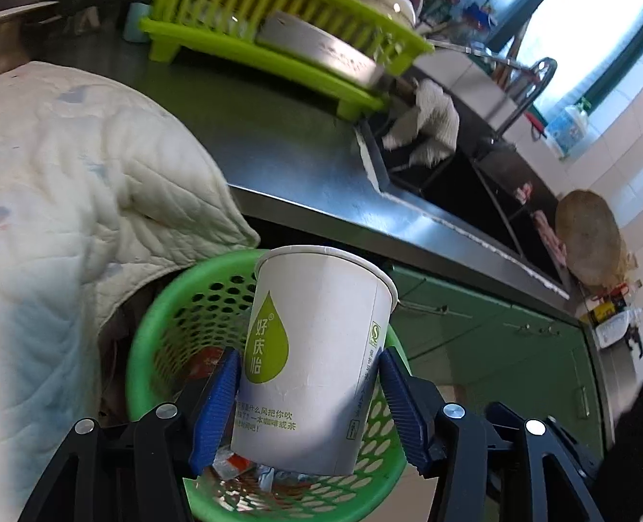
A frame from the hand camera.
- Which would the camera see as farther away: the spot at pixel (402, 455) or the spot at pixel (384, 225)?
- the spot at pixel (384, 225)
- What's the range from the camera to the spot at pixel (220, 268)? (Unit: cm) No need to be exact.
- about 26 centimeters
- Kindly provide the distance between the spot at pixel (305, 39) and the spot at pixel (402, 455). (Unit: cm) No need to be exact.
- about 47 centimeters
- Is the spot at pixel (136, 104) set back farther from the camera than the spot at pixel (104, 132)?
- yep
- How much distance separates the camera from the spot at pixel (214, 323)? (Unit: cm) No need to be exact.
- about 32 centimeters
